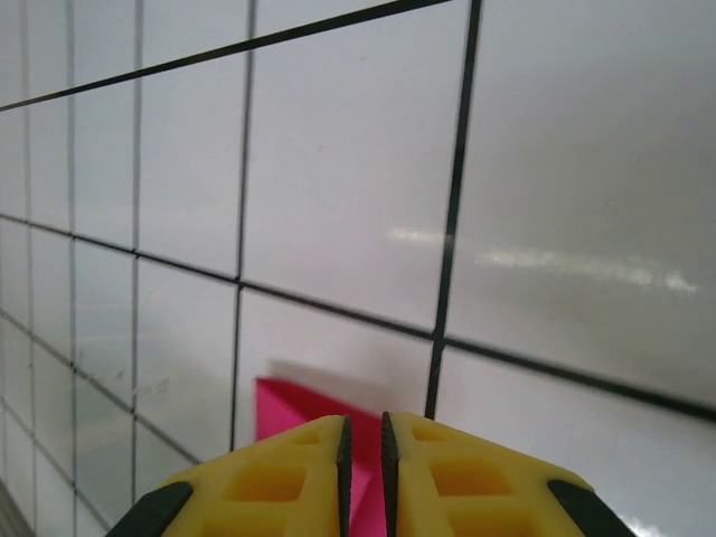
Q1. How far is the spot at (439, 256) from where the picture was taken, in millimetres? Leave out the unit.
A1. 133

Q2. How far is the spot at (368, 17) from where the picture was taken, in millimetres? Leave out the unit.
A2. 144

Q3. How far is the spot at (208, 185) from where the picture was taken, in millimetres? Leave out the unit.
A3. 206

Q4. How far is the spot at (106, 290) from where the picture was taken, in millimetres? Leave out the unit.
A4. 286

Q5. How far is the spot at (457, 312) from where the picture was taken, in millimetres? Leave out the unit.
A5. 131

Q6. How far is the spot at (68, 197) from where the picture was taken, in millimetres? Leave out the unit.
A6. 318

